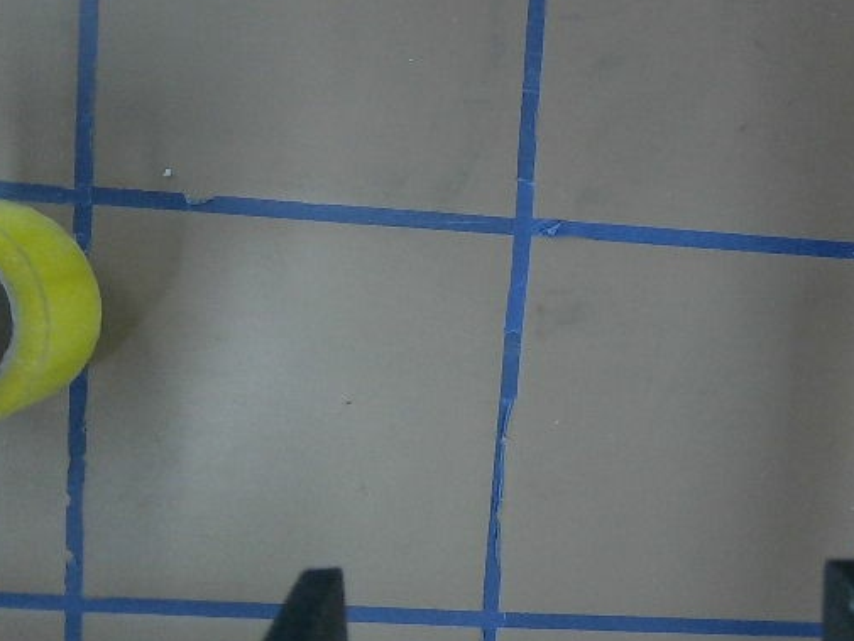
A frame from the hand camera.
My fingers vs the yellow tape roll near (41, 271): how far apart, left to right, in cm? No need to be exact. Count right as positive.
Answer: -24
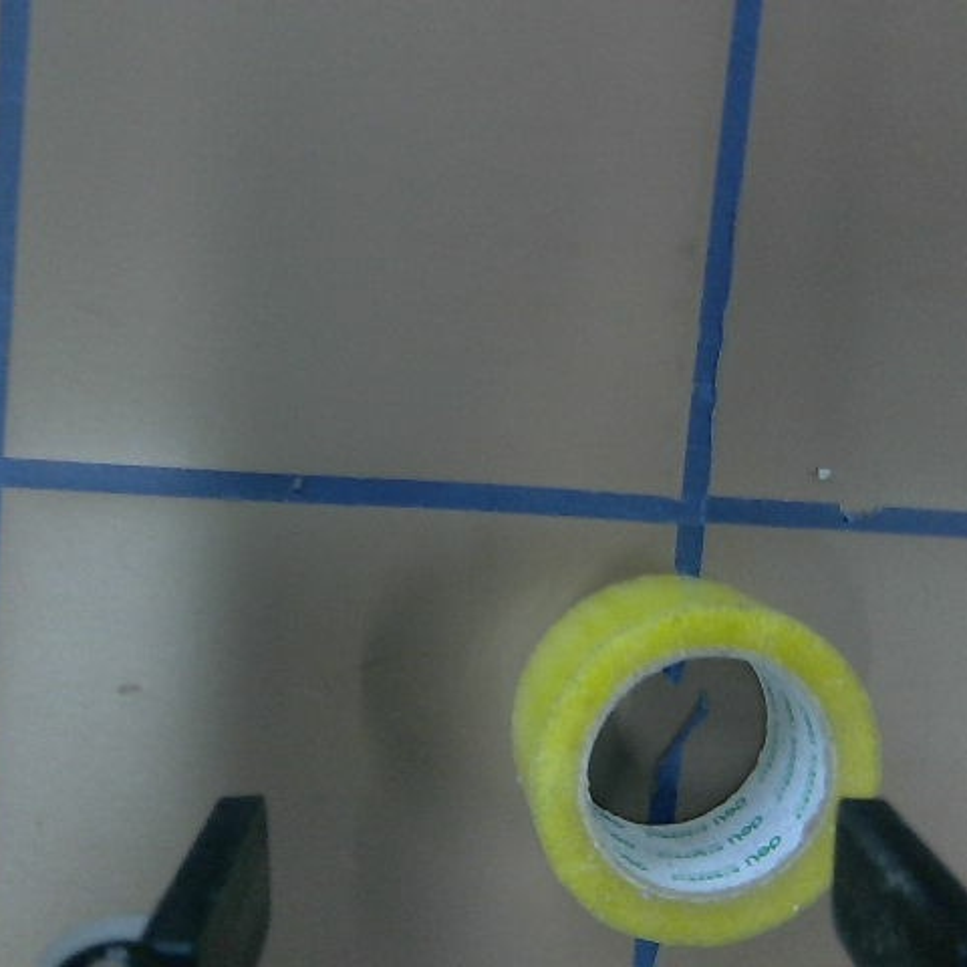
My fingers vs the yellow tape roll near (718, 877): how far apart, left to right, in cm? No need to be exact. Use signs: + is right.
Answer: 6
